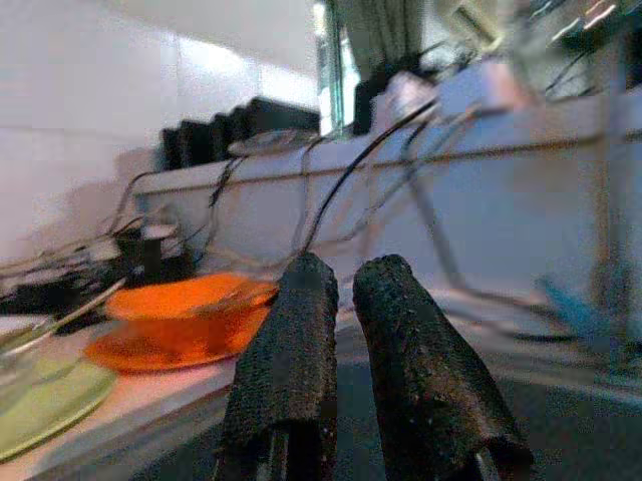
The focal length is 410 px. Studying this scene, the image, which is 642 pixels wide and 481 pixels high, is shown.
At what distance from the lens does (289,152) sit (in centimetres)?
57.8

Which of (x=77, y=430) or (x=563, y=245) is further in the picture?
(x=563, y=245)

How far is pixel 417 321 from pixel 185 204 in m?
0.79

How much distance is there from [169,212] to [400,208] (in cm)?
55.5

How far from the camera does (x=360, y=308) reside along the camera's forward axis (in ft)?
0.30

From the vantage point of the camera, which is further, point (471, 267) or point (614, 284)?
point (471, 267)

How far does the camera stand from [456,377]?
0.201ft

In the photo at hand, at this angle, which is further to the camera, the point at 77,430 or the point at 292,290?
the point at 77,430

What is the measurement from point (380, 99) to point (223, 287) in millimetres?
328

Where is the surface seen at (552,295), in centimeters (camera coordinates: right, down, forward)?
(18.9, 4.9, 33.1)

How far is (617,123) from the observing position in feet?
1.02

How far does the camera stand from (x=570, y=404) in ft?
1.03

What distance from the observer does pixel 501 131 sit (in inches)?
15.39

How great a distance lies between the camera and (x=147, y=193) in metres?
0.88

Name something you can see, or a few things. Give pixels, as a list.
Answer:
- orange plates [182, 302]

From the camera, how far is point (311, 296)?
8.2cm

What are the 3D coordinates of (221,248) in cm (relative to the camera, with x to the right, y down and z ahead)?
(-18.1, 2.2, 72.9)

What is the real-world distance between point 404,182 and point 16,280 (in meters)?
0.73
